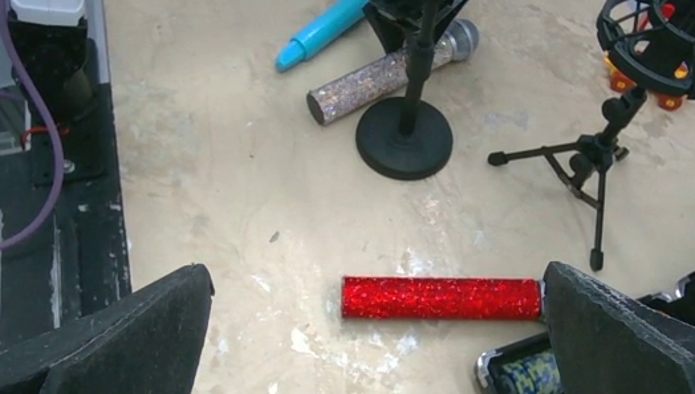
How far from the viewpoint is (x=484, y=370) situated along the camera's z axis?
48.5 centimetres

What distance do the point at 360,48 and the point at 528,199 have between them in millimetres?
284

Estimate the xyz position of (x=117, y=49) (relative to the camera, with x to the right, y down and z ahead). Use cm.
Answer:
(-27.5, -17.6, 70.7)

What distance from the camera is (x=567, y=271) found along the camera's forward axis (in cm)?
13.5

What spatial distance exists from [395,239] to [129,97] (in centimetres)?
34.5

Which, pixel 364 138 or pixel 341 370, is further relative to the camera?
pixel 364 138

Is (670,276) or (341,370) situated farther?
(670,276)

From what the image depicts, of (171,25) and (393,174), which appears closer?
(393,174)

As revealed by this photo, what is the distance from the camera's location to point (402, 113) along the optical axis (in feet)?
2.022

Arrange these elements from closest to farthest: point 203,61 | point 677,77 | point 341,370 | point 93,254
point 677,77
point 341,370
point 93,254
point 203,61

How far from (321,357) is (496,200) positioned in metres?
0.253

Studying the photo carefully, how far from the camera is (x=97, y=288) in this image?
0.546 m

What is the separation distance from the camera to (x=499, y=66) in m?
0.726

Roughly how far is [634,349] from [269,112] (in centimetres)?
60.0

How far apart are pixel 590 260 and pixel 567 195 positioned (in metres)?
0.083

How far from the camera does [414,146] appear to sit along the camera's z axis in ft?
2.083

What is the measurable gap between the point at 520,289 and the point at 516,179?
0.157 meters

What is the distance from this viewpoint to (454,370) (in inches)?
20.55

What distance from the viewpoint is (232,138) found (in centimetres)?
64.6

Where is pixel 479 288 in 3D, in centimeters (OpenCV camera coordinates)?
(12.2, 8.5, 52.5)

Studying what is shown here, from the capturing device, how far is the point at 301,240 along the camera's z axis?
1.918 feet

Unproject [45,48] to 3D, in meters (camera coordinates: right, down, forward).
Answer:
(-0.273, -0.134, 0.537)

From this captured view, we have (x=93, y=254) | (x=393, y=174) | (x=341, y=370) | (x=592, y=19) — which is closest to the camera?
(x=341, y=370)
